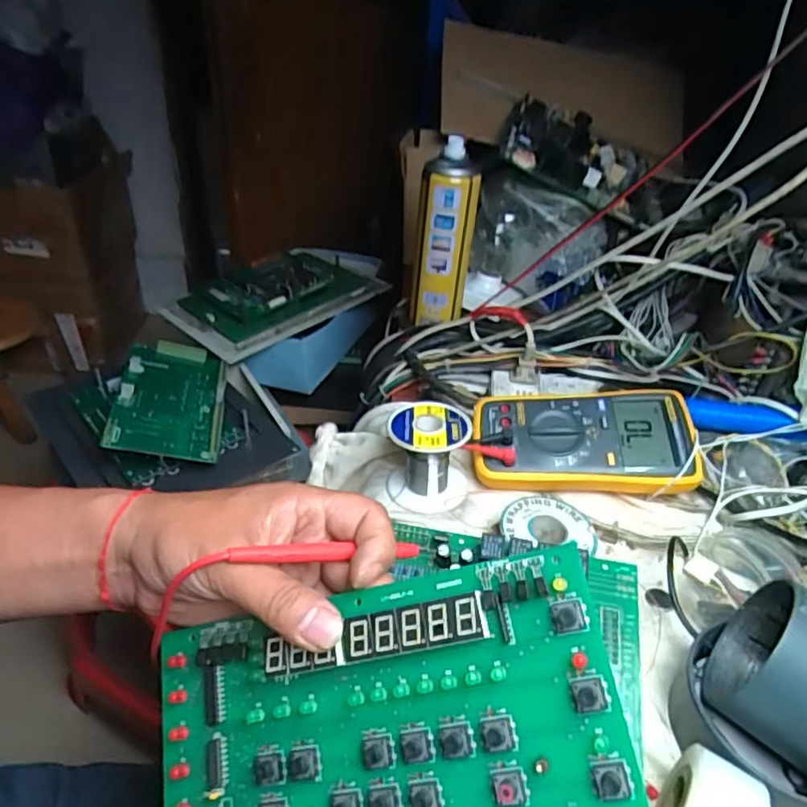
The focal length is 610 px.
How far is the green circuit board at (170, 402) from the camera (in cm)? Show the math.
Edges: (111, 404), (223, 421)
Actual span ≈ 13.4 cm
Apparent span = √((223 - 111)² + (421 - 404)²) = 113 px
Distance = focal length × actual span / apparent span = 610 × 13.4 / 113 = 72.3 cm
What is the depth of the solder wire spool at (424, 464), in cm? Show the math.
Edges: (429, 401), (429, 514)
Actual span ≈ 9.0 cm
Apparent span = 514 - 401 = 113 px
Distance = focal length × actual span / apparent span = 610 × 9.0 / 113 = 48.6 cm
